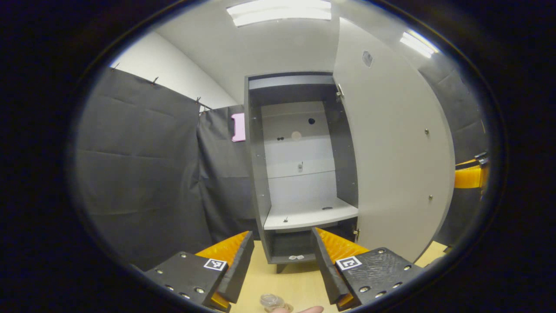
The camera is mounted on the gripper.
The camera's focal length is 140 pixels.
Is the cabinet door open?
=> Yes, it's wide open.
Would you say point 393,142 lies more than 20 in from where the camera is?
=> no
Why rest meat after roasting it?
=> Resting lets the juices settle so that the meat stays moist when it's cut.
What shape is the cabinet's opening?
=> It is a tall rectangle.
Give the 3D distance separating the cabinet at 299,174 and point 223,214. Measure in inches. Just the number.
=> 29.9
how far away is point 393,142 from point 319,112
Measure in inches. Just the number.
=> 21.5
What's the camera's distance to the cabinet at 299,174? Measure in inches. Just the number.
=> 27.7
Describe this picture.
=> A fisheye view shows a two-jawed gripper with orange fingers in front of an open, mostly empty grey cabinet, with dark curtains to the left.
